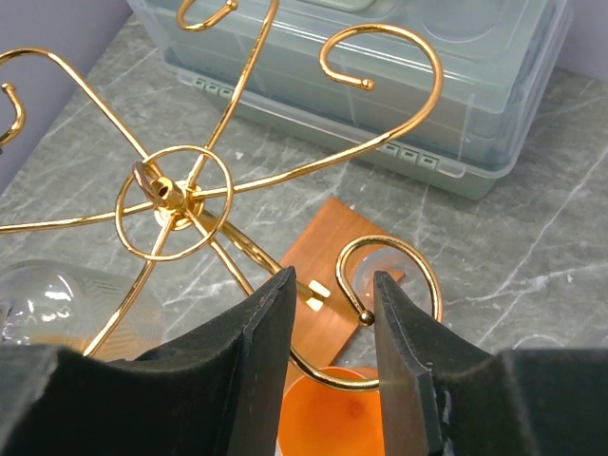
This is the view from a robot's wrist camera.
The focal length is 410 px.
> Work out how much farther point (602, 46) lies from the camera than point (161, 191) does.
around 24.3 centimetres
> From where this photo was taken, how far away is point (429, 248)?
around 47.2 centimetres
> Is point (228, 370) nearer the camera than point (493, 289) is? Write 1 for yes and 0 for no.
1
